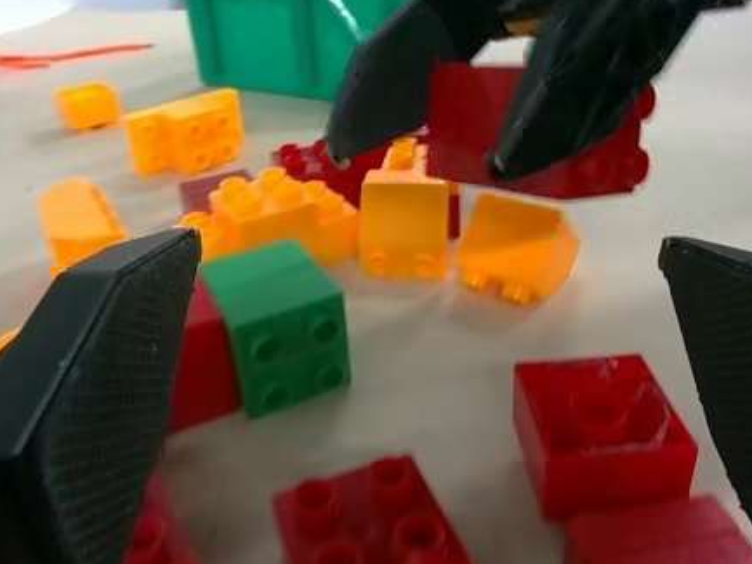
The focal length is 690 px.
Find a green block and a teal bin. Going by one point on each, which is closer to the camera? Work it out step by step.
Green block: pixel (282, 306), depth ~ 17.0 cm
Teal bin: pixel (277, 25), depth ~ 43.5 cm
Compare the depths: 17.0 < 43.5
Closer to the camera: green block
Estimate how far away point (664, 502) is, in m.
0.131
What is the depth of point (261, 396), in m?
0.176
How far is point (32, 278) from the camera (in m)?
0.250
